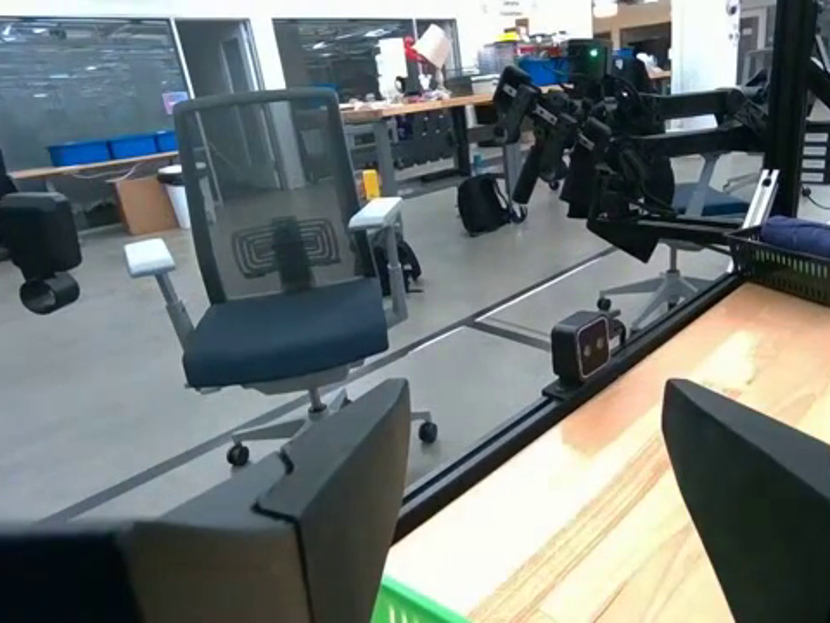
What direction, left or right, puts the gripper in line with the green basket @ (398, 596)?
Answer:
Left.
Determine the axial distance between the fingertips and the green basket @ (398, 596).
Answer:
I'd say 2.8 in.
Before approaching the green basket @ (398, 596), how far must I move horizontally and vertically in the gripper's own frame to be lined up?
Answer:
The gripper should go 1.9 in to the left and 5.1 in down.
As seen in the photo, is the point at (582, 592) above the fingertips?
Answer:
No.
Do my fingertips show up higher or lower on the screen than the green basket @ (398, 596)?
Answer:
In the picture, the fingertips appear higher than the green basket @ (398, 596).
